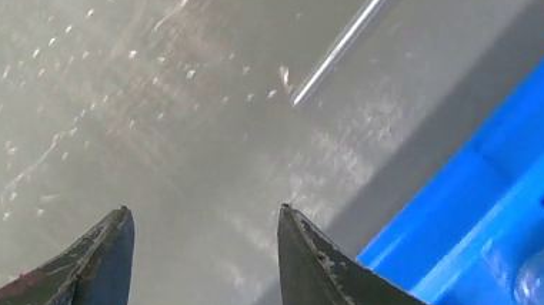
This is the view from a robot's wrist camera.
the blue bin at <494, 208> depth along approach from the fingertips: 1.2 in
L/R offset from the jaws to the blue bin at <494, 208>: right by 4.1 in
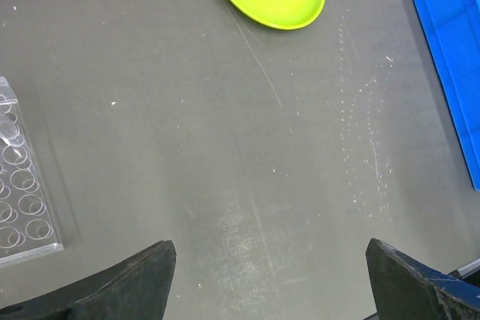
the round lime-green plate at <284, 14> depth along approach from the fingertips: 13.4 in
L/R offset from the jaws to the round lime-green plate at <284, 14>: right by 0.6 in
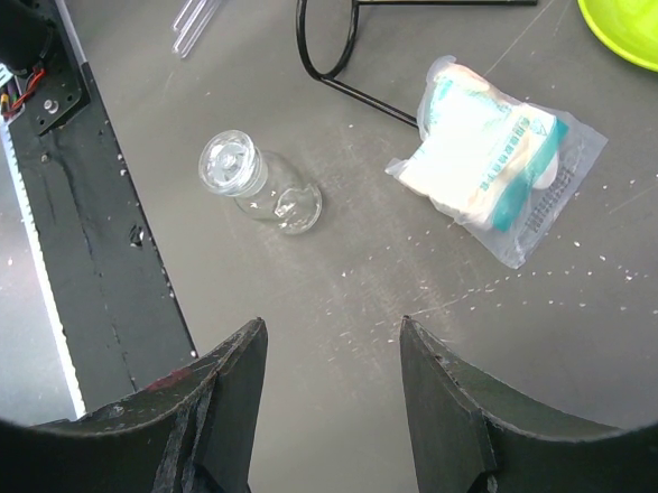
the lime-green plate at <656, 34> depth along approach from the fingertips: 7.6 in
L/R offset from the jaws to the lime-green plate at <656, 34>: right by 7.5 in
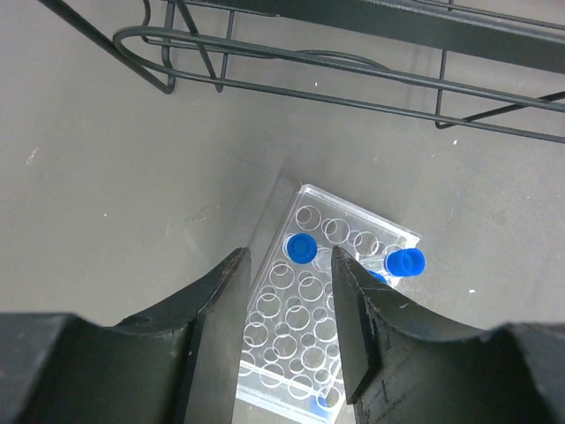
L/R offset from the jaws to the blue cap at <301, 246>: right by 0.2 in
